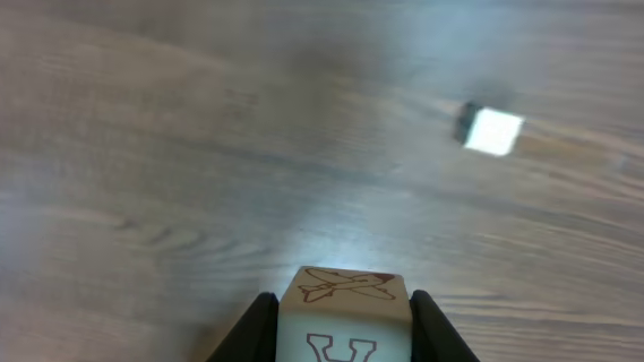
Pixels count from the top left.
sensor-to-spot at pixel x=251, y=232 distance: 0.340 m
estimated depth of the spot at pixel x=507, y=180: 0.304 m
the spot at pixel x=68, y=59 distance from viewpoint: 0.301 m
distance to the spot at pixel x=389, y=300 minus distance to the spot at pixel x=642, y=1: -0.166 m
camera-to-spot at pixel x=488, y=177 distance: 0.305 m
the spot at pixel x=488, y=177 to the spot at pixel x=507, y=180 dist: 0.017 m
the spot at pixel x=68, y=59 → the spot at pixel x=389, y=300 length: 0.332 m
